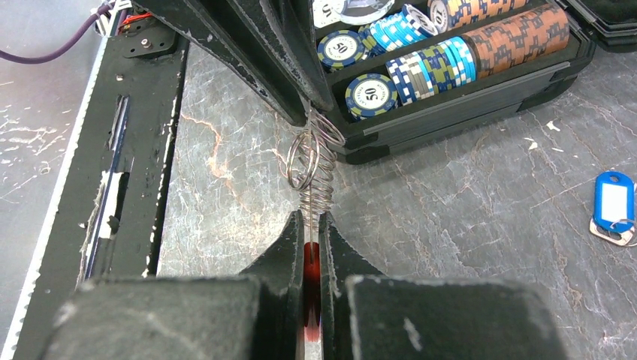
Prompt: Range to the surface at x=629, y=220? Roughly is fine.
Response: about 22 cm

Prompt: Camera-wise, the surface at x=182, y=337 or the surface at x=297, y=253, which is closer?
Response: the surface at x=182, y=337

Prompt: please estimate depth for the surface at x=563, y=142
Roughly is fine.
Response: about 26 cm

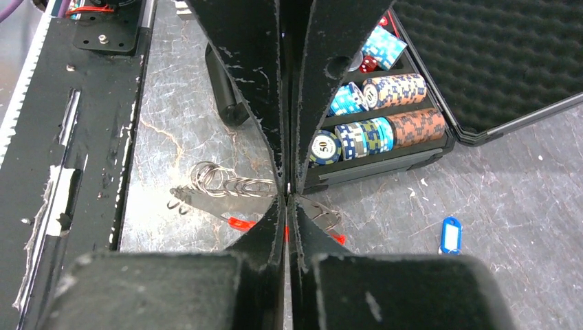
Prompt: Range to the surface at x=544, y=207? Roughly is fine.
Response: about 40 cm

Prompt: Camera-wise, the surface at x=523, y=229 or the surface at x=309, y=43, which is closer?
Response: the surface at x=309, y=43

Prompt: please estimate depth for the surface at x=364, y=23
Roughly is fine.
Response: about 8 cm

